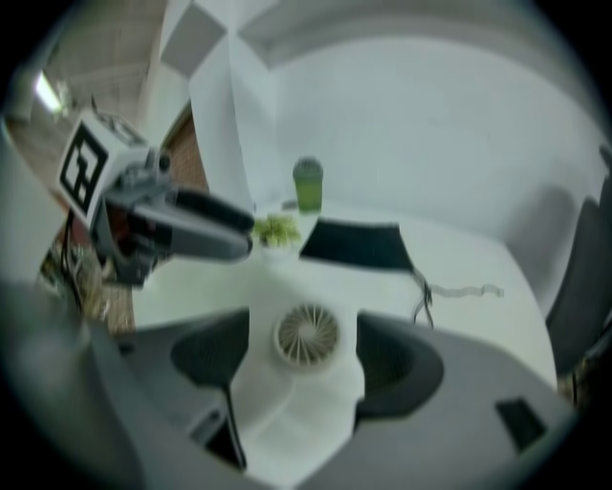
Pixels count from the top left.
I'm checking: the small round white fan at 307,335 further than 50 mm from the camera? Yes
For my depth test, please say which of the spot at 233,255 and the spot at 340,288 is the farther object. The spot at 340,288
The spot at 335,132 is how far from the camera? Approximately 425 mm
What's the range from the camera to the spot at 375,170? Approximately 426 mm
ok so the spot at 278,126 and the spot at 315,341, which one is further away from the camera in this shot The spot at 278,126
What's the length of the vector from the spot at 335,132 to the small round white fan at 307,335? Approximately 565 mm
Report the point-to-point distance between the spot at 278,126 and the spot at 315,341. Approximately 714 mm
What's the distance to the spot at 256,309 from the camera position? Approximately 179 mm
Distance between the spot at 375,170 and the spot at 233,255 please Approximately 494 mm
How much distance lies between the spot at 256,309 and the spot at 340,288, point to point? Approximately 121 mm
